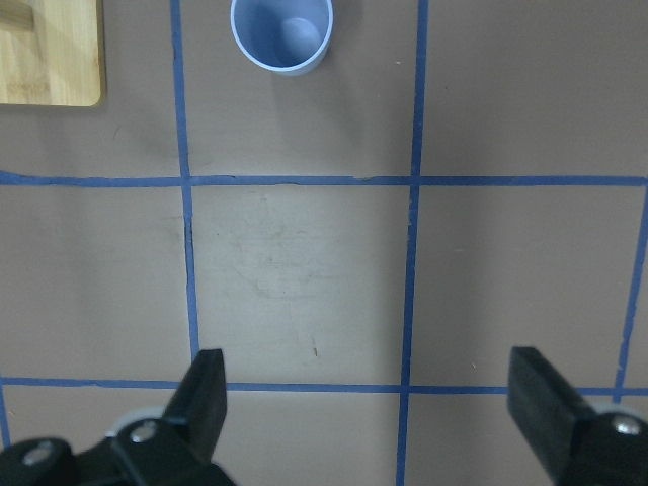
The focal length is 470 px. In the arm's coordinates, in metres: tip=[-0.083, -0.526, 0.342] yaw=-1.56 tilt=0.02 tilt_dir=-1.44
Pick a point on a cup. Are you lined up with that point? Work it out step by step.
Cup: at (281, 35)
Spot straight below the gripper: (345, 211)
Offset right in the image ≈ -0.060 m
Offset up in the image ≈ 0.174 m
Image right, in the arm's axes = (cos(yaw), sin(yaw)) = (cos(-1.56), sin(-1.56)) = (0.011, -1.000)
Image up, in the arm's axes = (-sin(yaw), cos(yaw)) = (1.000, 0.011)
Move = offset right · image right + offset up · image up = -0.060 · (0.011, -1.000) + 0.174 · (1.000, 0.011) = (0.173, 0.062) m
Target = tip + move = (-0.083, -0.526) + (0.173, 0.062) = (0.090, -0.464) m
Distance to move = √(0.173² + 0.062²) = 0.184 m
Lined up (within 0.02 m)? 0.184 ≥ 0.02, so no
